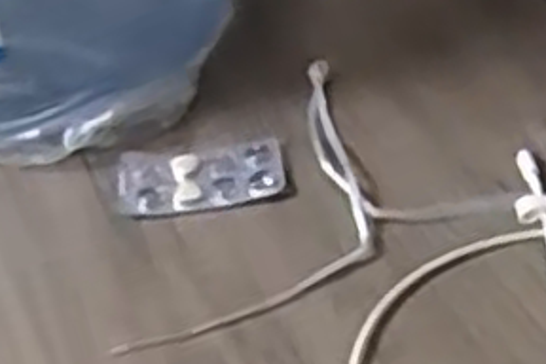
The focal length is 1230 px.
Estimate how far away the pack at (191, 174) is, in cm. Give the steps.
Opposite edges: (113, 189), (287, 169)
Actual size ~ 9.9 cm
Apparent size = sqrt((287 - 113)**2 + (189 - 169)**2) = 175 px
Depth = focal length * actual size / apparent size = 1230 * 9.9 / 175 = 69.6 cm
